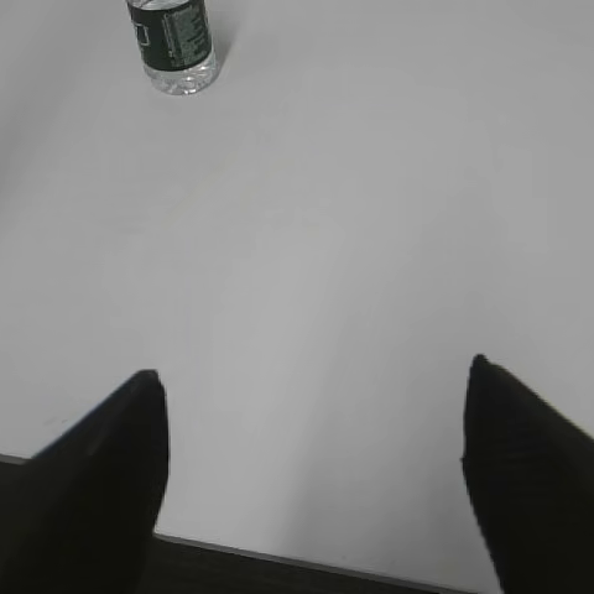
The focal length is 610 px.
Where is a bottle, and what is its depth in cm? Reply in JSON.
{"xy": [172, 27], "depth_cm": 47.0}
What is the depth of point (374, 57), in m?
0.541
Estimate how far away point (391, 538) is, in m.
0.319
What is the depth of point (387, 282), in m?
0.408
